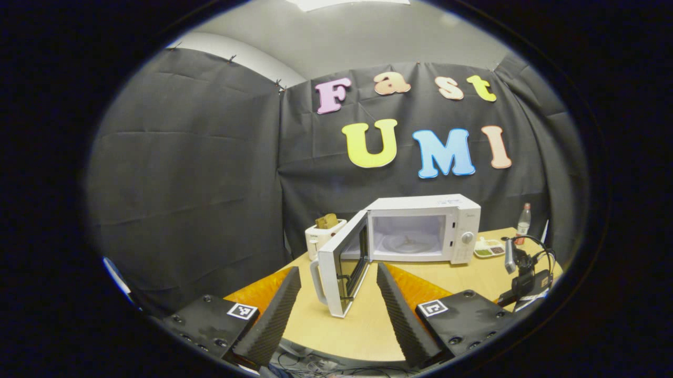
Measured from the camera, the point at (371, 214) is 60 cm away.
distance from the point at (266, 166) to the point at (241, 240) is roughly 58 cm
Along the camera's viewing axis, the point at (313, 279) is 33 cm out.
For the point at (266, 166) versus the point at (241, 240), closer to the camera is the point at (241, 240).
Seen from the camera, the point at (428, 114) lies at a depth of 83 cm.
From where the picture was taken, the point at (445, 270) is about 47 cm away.
